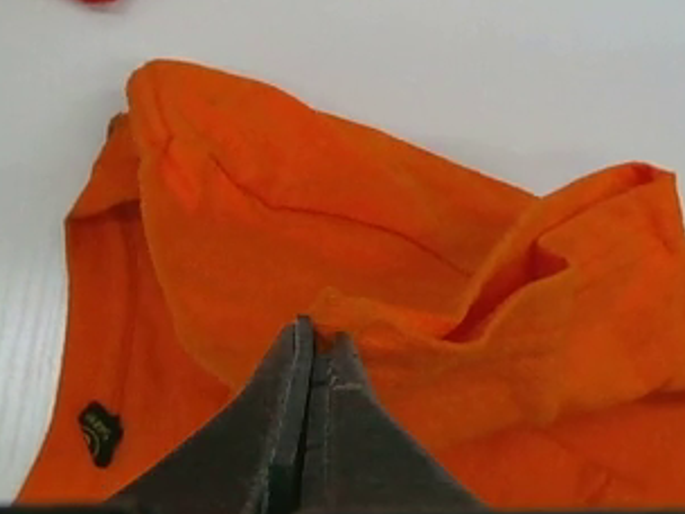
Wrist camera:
Find the depth of the spot at pixel column 413, row 280.
Answer: 29.5 centimetres
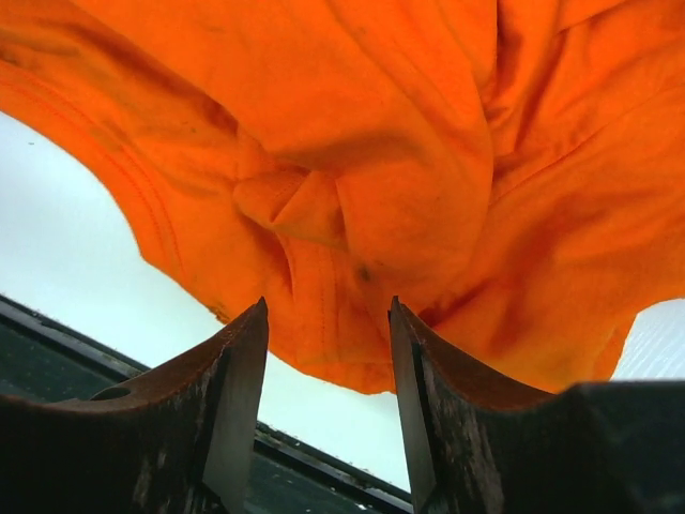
Find the depth of the spot at pixel column 301, row 202.
Answer: 16.2 centimetres
